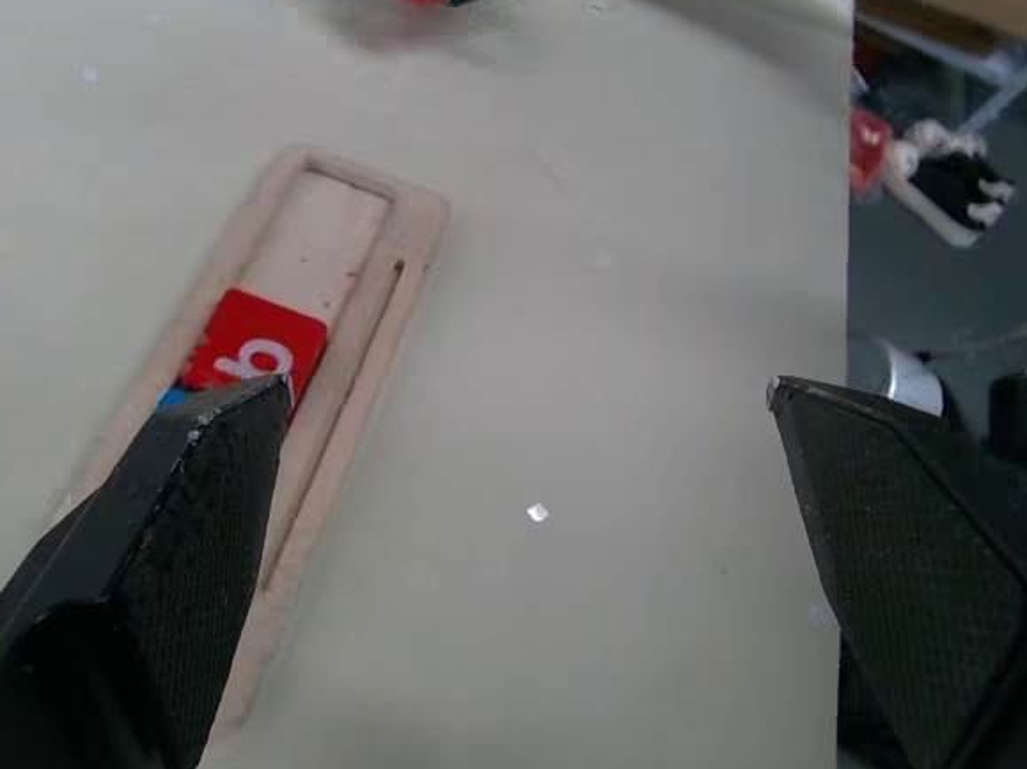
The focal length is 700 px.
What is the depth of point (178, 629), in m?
0.066
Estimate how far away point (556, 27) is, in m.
0.299
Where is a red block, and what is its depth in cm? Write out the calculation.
Position in the image: (252, 337)
Endpoints: (204, 334), (311, 377)
Size in the image = √((311 - 204)² + (377 - 334)²) = 115 px
True size ≈ 3.1 cm
Depth = focal length × true size / size in the image = 700 × 3.1 / 115 = 18.9 cm
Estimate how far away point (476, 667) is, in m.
0.171
